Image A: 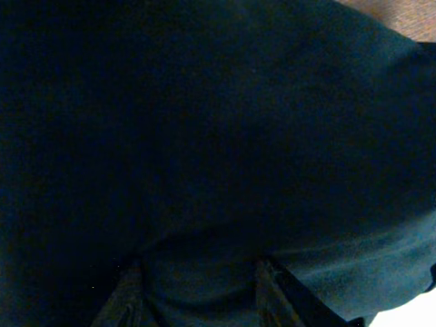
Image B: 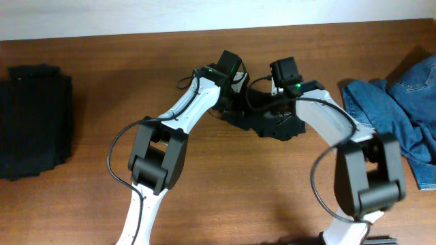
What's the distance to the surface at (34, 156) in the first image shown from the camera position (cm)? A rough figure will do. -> The z-distance from the camera to the surface at (34, 156) in the first image shown is 8 centimeters.
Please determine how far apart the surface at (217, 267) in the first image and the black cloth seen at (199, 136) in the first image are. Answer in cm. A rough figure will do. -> From the surface at (217, 267) in the first image to the black cloth seen at (199, 136) in the first image it is 5 centimeters.
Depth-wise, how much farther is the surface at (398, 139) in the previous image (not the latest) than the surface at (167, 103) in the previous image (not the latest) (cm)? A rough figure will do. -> Behind the surface at (167, 103) in the previous image (not the latest), at a greater camera distance, sits the surface at (398, 139) in the previous image (not the latest), by 4 centimeters.
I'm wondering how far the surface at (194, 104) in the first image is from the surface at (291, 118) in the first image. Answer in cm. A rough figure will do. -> The straight-line distance between the surface at (291, 118) in the first image and the surface at (194, 104) in the first image is 4 centimeters.
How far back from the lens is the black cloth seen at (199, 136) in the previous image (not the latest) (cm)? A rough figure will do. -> The depth of the black cloth seen at (199, 136) in the previous image (not the latest) is 11 centimeters.
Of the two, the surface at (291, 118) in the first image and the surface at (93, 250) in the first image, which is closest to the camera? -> The surface at (291, 118) in the first image and the surface at (93, 250) in the first image differ in depth, and the closer of them is the surface at (93, 250) in the first image.
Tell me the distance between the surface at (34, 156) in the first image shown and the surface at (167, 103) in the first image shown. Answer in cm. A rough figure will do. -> The segment joining the surface at (34, 156) in the first image shown and the surface at (167, 103) in the first image shown has a length of 4 centimeters.
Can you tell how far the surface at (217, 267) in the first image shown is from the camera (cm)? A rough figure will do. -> The surface at (217, 267) in the first image shown appears at a camera distance of 11 centimeters.
